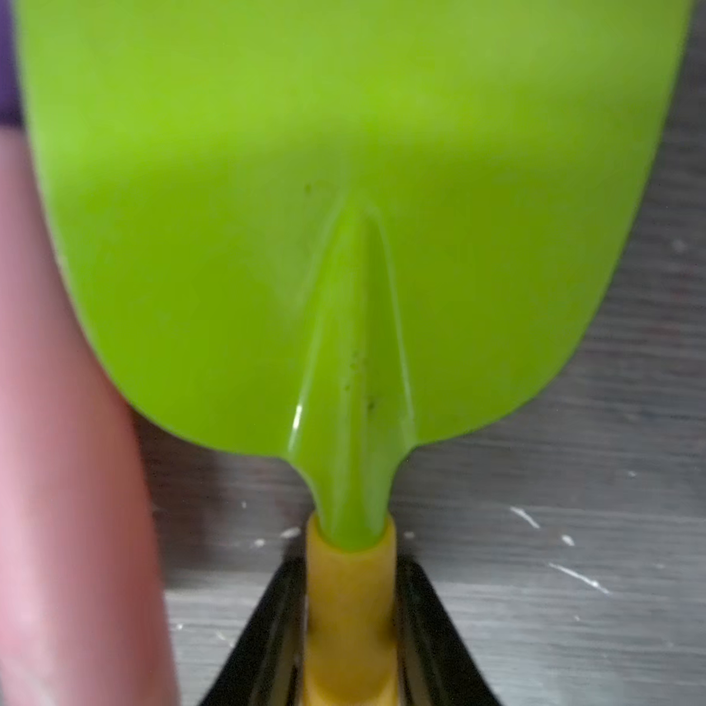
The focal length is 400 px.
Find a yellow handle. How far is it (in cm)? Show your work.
Location: (352, 640)
Edges: (307, 610), (393, 610)
Size in pixels = 393 − 307 = 86 px
Actual size ≈ 1.6 cm
Distance = focal length × actual size / size in pixels = 400 × 1.6 / 86 = 7.4 cm
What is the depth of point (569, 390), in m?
0.071
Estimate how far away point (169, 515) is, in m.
0.085
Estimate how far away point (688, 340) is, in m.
0.067
